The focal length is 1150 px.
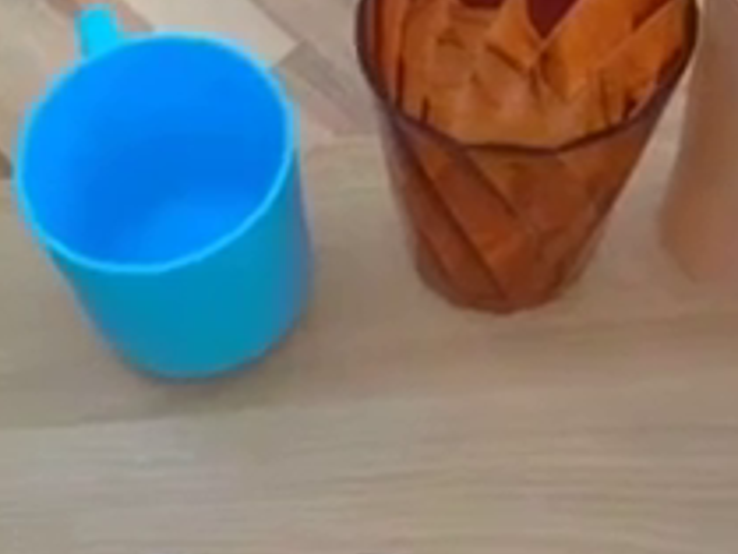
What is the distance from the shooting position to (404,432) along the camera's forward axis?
39.8cm

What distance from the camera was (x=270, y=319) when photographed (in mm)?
385

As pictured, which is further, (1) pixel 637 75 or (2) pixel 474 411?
(2) pixel 474 411

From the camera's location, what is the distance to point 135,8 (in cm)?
55.3

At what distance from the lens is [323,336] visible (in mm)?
417

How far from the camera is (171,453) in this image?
0.396 m

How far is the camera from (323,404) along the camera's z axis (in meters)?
0.404

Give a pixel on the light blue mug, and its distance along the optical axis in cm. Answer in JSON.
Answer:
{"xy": [171, 206], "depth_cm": 42.7}

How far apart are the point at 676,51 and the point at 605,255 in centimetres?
11.5

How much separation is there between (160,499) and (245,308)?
7.8cm

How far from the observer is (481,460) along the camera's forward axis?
392 mm

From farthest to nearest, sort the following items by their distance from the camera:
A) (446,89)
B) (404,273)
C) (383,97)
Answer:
1. (404,273)
2. (446,89)
3. (383,97)

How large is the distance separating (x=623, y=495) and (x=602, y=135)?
0.429ft

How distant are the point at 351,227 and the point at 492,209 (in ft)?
0.333

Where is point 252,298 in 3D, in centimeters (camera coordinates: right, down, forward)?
(-3.8, 0.7, 36.5)

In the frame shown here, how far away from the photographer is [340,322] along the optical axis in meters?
0.419

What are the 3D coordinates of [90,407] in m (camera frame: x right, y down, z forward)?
(-0.102, 0.047, 0.406)

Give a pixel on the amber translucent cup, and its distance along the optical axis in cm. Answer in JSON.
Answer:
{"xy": [524, 82], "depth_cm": 38.9}

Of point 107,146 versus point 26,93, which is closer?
point 107,146
